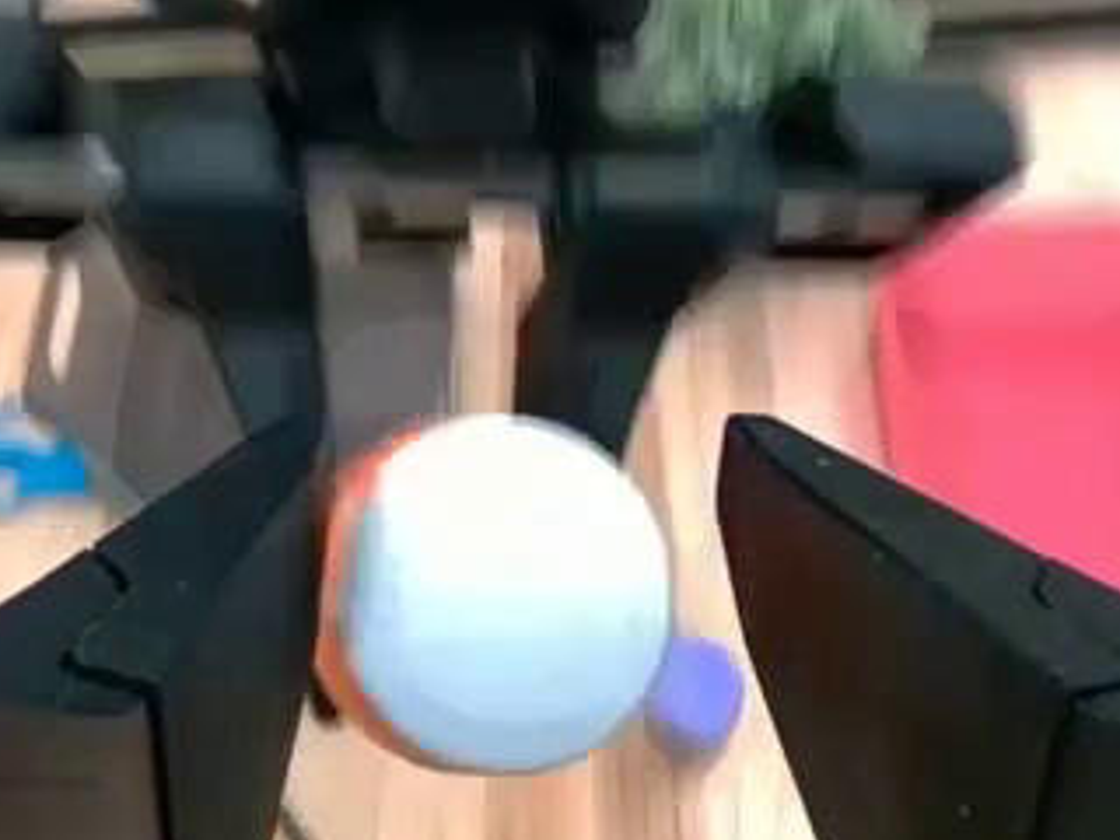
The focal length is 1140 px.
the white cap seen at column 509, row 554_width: 25 mm
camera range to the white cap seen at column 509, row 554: 86 mm
